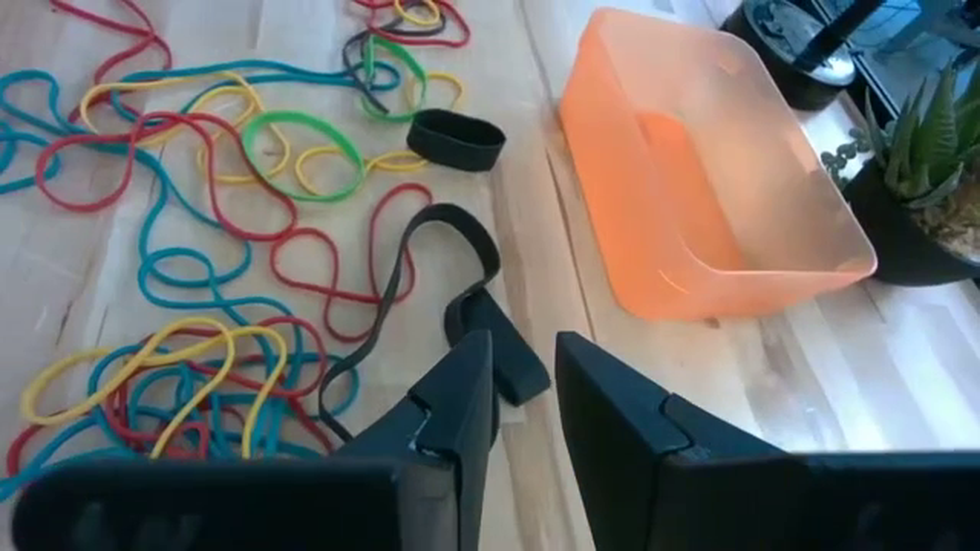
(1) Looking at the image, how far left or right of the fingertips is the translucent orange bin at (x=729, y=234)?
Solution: Right 0.151 metres.
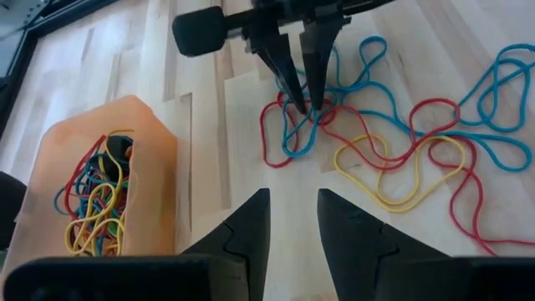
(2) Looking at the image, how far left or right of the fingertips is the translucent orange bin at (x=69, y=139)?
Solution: Left 0.234 metres.
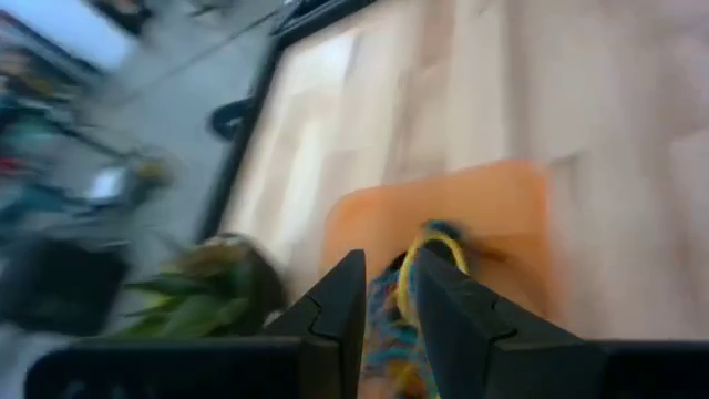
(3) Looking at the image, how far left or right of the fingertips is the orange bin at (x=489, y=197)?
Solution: Right 0.061 metres.
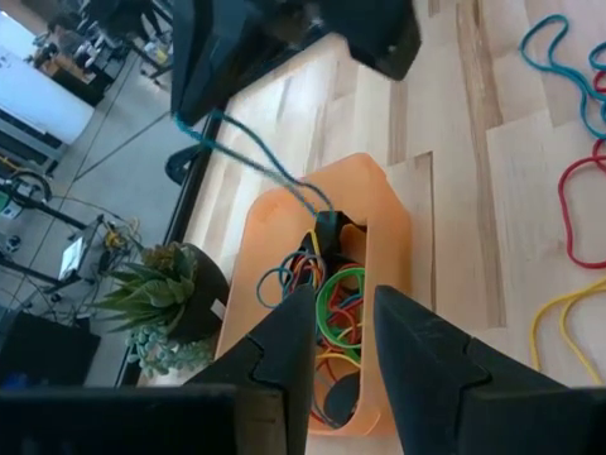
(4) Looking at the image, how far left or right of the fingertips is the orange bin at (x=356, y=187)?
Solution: Right 0.026 metres.
